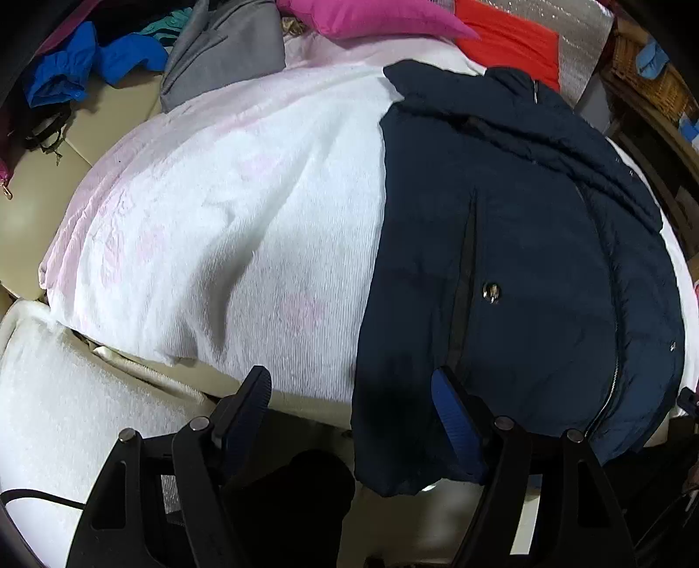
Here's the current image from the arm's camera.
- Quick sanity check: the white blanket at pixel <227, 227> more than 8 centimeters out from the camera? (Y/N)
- Y
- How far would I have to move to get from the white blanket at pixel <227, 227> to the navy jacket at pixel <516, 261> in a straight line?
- Roughly 21 centimeters in a straight line.
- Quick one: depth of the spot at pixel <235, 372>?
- 17 centimeters.
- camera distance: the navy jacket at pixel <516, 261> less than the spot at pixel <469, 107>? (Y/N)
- Y
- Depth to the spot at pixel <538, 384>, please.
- Looks like 14 centimeters.
